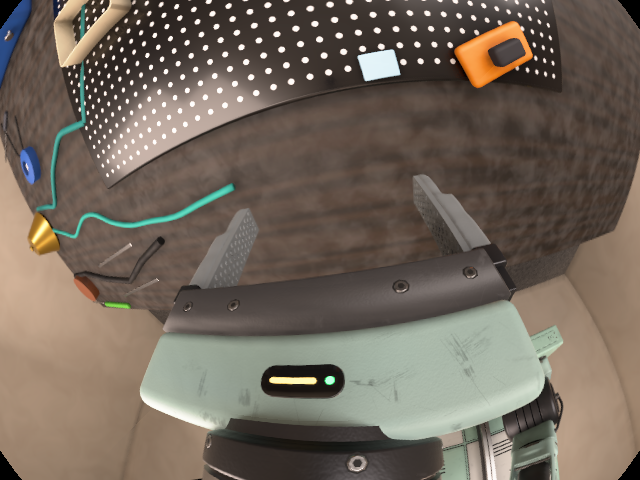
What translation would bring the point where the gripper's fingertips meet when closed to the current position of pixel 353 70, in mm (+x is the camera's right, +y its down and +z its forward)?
(32, -174, 67)

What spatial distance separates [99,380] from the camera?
117.9 cm

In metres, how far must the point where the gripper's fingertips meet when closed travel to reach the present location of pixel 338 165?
0.178

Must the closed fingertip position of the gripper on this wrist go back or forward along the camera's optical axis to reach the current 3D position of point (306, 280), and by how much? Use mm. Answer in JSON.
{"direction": "back", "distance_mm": 82}

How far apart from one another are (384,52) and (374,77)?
3.5 cm

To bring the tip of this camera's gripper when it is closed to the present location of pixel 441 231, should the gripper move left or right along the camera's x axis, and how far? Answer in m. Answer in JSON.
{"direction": "right", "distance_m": 0.050}

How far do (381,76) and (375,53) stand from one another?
1.17 inches

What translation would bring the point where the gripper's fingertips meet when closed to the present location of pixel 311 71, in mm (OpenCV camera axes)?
(-17, -173, 70)

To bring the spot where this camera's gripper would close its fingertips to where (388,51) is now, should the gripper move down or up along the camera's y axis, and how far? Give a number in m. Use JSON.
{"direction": "up", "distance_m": 0.193}

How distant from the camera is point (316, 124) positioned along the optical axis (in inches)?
10.78

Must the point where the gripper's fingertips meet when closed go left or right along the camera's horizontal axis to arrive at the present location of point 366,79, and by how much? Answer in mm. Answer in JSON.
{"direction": "right", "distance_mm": 47}

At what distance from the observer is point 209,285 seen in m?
0.100

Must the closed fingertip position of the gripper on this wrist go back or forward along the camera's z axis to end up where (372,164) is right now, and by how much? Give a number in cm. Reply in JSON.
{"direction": "forward", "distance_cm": 15.4}

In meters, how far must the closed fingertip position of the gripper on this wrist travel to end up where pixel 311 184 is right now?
0.188

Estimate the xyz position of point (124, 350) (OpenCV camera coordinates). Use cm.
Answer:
(-207.1, 117.1, 162.0)

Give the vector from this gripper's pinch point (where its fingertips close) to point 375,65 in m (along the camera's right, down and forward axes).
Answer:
(0.057, -0.178, 0.058)

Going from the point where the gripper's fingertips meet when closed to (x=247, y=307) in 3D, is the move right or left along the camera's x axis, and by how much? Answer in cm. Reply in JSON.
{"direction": "left", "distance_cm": 2.9}

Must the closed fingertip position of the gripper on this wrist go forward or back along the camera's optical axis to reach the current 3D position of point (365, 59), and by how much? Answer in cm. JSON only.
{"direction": "forward", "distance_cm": 5.4}

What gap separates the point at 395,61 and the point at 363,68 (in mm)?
40

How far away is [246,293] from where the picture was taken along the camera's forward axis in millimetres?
70
